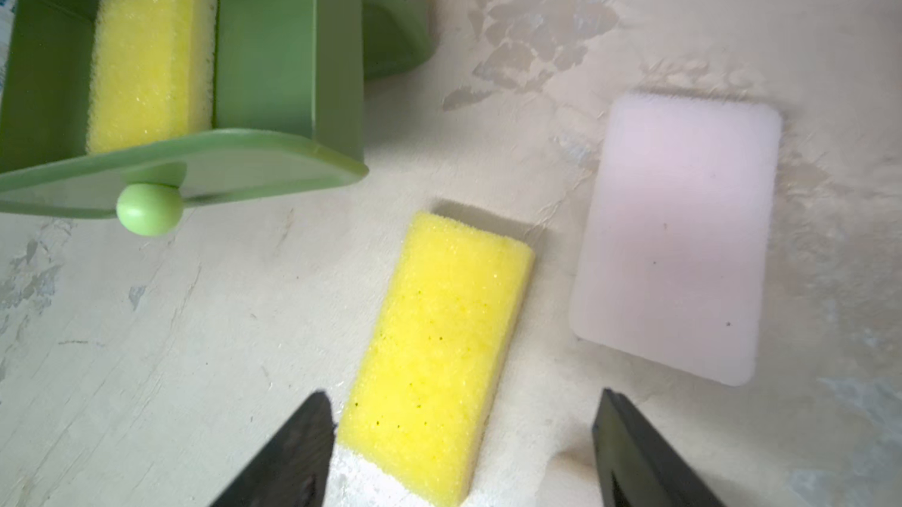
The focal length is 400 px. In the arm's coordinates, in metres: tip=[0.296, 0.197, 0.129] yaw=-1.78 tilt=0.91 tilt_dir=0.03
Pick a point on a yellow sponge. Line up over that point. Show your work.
Yellow sponge: pixel (415, 414)
Spot straight below the gripper: (535, 404)
Offset right in the image ≈ -0.054 m
Offset up in the image ≈ -0.004 m
Image right, in the arm's axes = (cos(yaw), sin(yaw)) = (cos(-1.78), sin(-1.78)) = (-0.208, -0.978)
Image up, in the arm's axes = (-sin(yaw), cos(yaw)) = (0.978, -0.208)
Move = offset right · image right + offset up · image up = -0.054 · (-0.208, -0.978) + (-0.004) · (0.978, -0.208) = (0.007, 0.054) m
New position = tip + move = (0.296, 0.197) + (0.007, 0.054) = (0.303, 0.251) m
Distance to move = √(0.007² + 0.054²) = 0.054 m
Lined up before the move (within 0.02 m)? 0.054 ≥ 0.02, so no
